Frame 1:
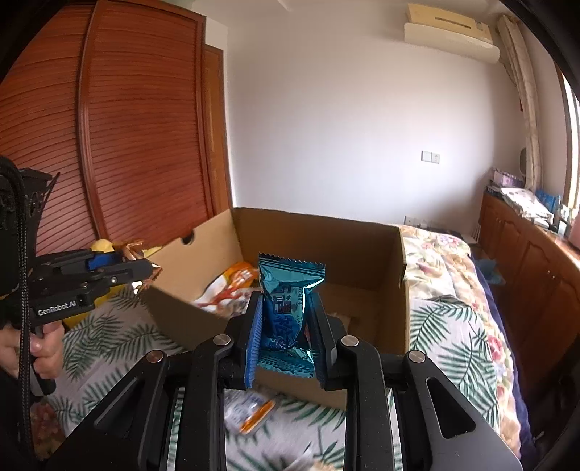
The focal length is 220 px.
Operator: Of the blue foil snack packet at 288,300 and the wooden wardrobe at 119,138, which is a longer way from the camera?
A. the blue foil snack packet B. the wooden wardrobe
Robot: B
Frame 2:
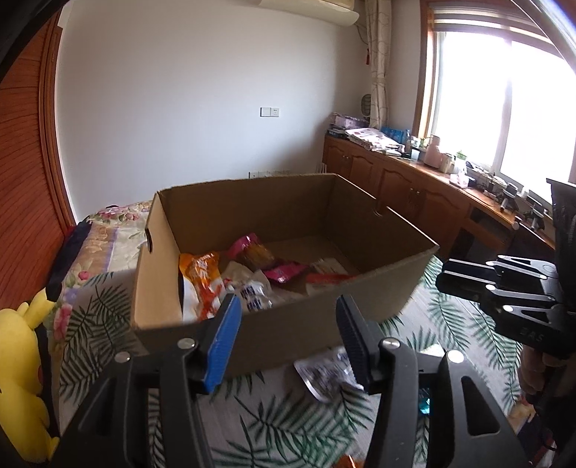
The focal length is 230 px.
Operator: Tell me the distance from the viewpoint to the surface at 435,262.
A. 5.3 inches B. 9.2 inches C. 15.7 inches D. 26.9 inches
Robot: C
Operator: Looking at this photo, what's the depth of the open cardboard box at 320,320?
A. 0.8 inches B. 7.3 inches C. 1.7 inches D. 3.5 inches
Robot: B
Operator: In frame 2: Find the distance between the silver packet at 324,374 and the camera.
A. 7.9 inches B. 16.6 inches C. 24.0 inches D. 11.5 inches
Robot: A
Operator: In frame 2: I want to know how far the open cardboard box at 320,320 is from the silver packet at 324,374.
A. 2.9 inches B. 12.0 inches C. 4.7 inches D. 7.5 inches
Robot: A
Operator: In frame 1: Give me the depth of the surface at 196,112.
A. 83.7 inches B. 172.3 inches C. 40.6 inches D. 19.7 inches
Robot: C
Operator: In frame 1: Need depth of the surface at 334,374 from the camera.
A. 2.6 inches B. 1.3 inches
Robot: A
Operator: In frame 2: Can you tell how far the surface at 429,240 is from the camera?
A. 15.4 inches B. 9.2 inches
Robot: B
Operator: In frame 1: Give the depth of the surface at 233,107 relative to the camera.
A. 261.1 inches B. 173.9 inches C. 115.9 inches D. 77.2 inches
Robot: D
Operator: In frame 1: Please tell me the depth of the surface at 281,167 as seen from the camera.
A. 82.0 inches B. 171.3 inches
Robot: A
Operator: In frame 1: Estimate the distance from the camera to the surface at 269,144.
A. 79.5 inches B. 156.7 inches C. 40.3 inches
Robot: A
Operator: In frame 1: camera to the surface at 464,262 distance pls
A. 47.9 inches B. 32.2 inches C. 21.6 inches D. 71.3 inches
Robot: B
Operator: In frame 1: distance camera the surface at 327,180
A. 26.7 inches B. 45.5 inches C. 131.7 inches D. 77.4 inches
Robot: D
